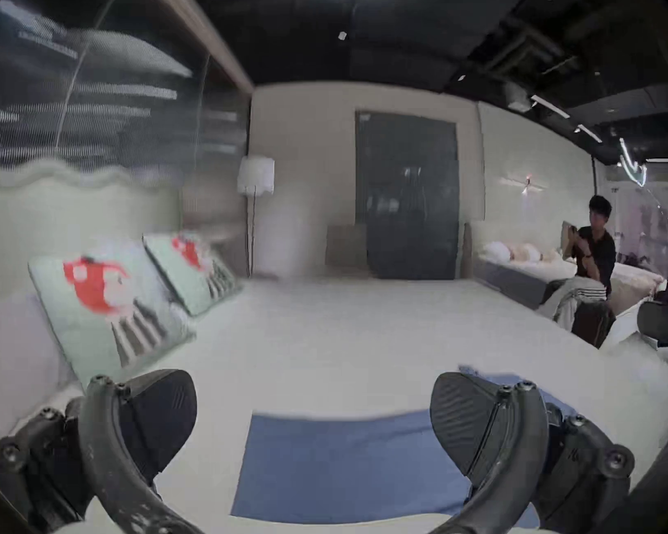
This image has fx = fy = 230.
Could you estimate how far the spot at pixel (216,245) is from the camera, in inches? ~79.0 in
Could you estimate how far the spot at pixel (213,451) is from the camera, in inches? ~10.8 in
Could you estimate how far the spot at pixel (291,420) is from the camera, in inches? ~14.8 in
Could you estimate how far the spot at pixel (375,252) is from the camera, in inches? ~116.2 in
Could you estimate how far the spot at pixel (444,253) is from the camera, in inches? ~118.1 in
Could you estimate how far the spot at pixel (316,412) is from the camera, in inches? ~15.8 in
